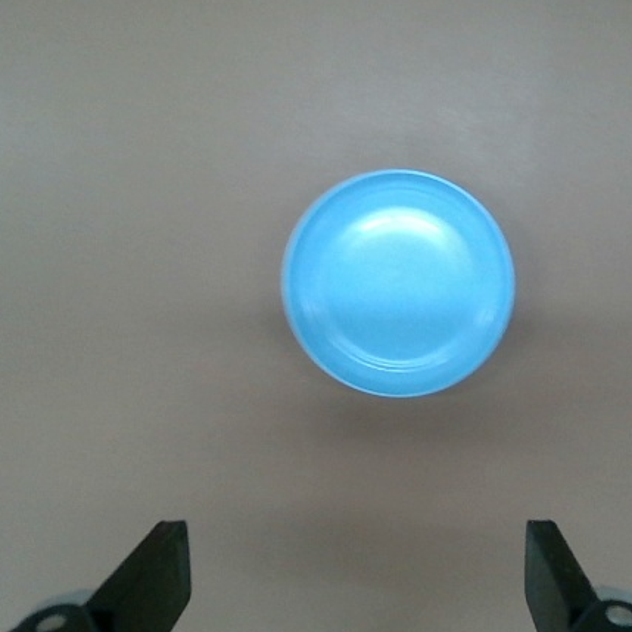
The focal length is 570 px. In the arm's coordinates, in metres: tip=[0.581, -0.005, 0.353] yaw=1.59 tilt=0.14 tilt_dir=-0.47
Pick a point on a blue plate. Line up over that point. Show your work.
Blue plate: pixel (398, 274)
Spot straight below the gripper: (409, 301)
Gap right in the image: about -0.010 m
Gap up in the image: about 0.024 m
Image right, in the arm's axes = (cos(yaw), sin(yaw)) = (cos(1.59), sin(1.59)) = (-0.019, 1.000)
Image up, in the arm's axes = (-sin(yaw), cos(yaw)) = (-1.000, -0.019)
Move = gap right * image right + gap up * image up = -0.010 * (-0.019, 1.000) + 0.024 * (-1.000, -0.019) = (-0.024, -0.010) m
Goal = tip + move = (0.581, -0.005) + (-0.024, -0.010) = (0.557, -0.015) m
Length of the move = sqrt((-0.024)^2 + (-0.010)^2) = 0.026 m
Lined up before the move (within 0.02 m)? 0.026 >= 0.02, so no
